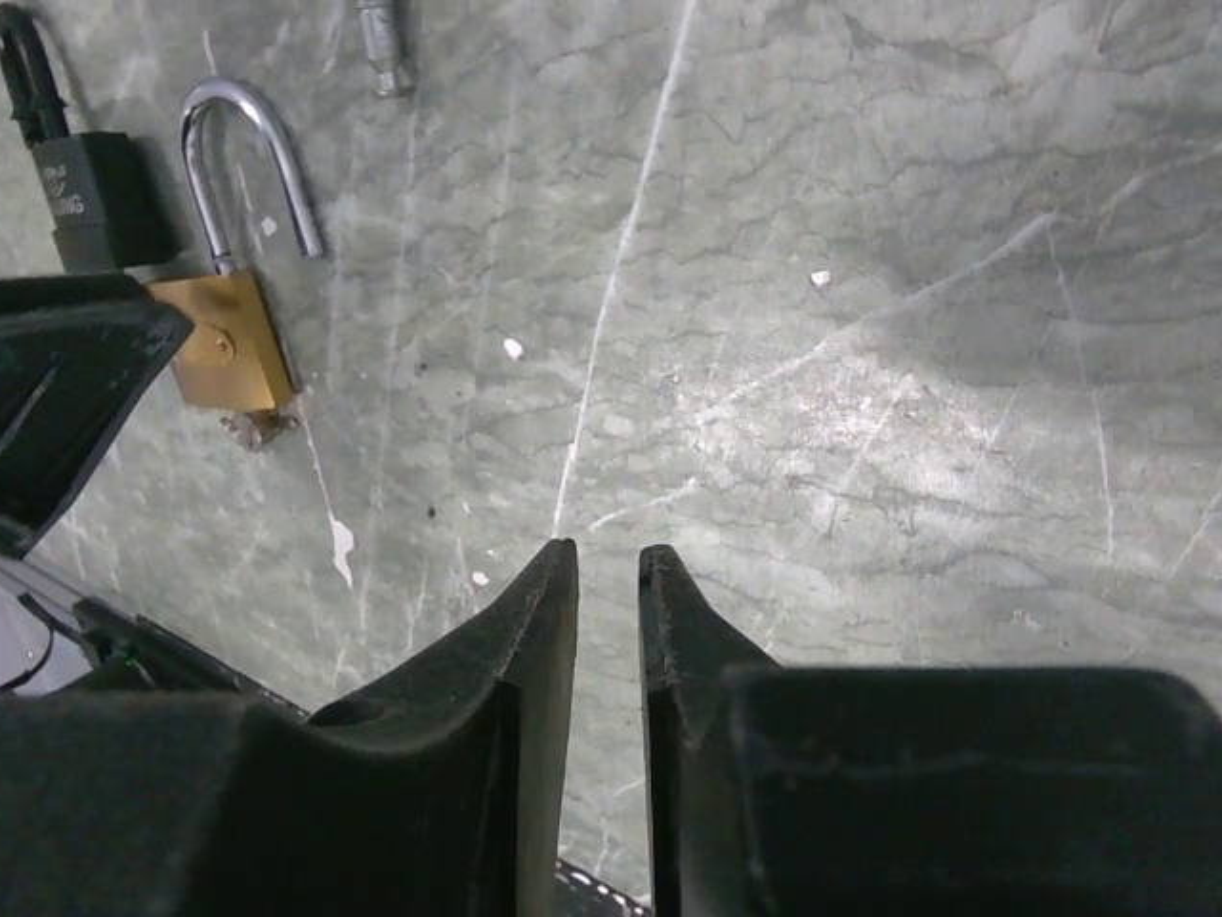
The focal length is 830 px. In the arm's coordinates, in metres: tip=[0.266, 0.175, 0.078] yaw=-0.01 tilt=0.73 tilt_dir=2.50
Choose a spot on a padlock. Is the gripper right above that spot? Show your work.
Padlock: at (113, 234)
Where the gripper would land: (787, 427)
Error right in the image ≈ -0.257 m
Error up in the image ≈ 0.021 m
Image right, in the arm's axes = (cos(yaw), sin(yaw)) = (cos(-0.01), sin(-0.01)) = (1.000, -0.010)
Image up, in the arm's axes = (-sin(yaw), cos(yaw)) = (0.010, 1.000)
Move = error right × image right + error up × image up = -0.257 × (1.000, -0.010) + 0.021 × (0.010, 1.000) = (-0.257, 0.024) m
New position = tip + move = (0.266, 0.175) + (-0.257, 0.024) = (0.009, 0.199) m
Length of the move = √((-0.257)² + 0.024²) = 0.258 m
Lined up (within 0.02 m)? 0.258 ≥ 0.02, so no
